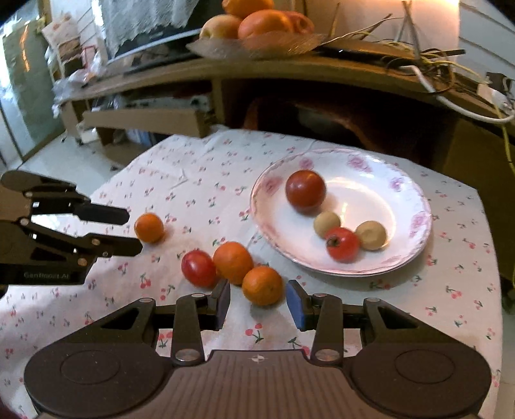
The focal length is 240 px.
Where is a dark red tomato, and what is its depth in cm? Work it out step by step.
Pixel: (305, 191)
Edge pixels: (295, 210), (314, 171)
Apparent size = √((314 - 295)² + (210 - 171)²) = 43 px
Real size ≈ 4.3 cm
Depth = focal length × real size / apparent size = 240 × 4.3 / 43 = 24.0 cm
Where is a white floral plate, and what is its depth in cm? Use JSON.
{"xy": [415, 207], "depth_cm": 20.8}
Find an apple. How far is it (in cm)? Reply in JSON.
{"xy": [257, 22], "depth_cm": 25.1}
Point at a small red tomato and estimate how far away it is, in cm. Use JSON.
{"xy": [341, 244], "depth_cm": 18.3}
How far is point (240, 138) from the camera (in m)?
0.391
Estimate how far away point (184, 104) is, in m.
0.430
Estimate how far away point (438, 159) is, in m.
0.309
